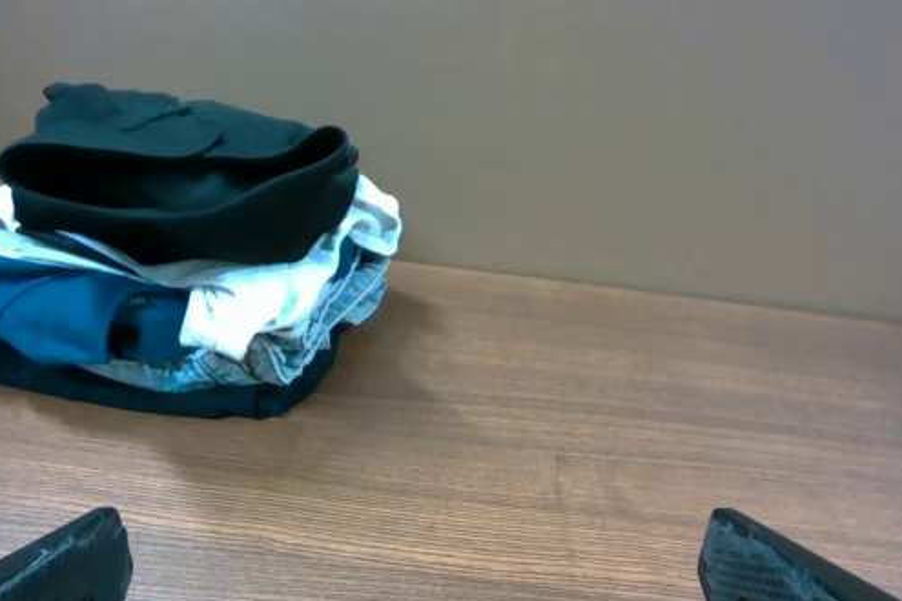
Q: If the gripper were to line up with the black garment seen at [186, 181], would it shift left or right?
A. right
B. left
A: B
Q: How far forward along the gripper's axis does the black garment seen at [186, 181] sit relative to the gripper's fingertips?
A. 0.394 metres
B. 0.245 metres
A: B
